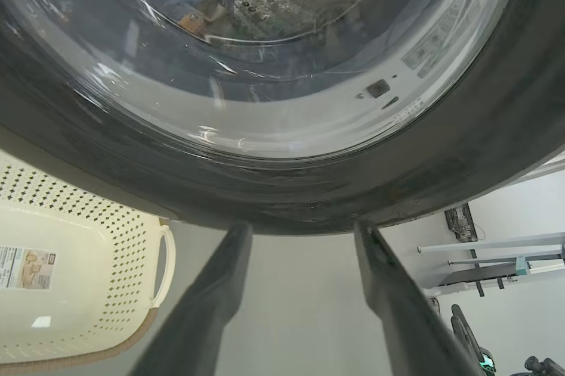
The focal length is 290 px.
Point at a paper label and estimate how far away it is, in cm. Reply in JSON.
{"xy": [14, 267], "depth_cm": 37.0}
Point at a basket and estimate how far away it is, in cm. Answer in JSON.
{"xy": [45, 301], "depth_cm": 38.5}
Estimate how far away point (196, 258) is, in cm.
59.0
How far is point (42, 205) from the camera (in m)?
0.408
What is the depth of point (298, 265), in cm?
81.4
